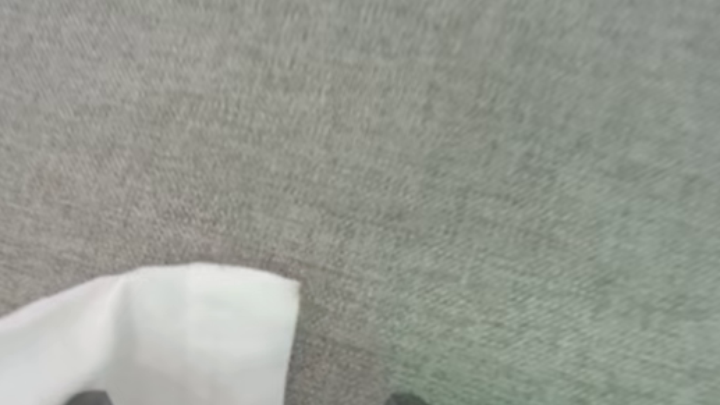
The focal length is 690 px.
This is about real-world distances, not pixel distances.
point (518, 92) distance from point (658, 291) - 4 centimetres
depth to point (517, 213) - 12 centimetres
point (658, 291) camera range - 12 centimetres
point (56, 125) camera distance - 13 centimetres
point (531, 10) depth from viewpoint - 13 centimetres
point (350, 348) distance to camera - 12 centimetres
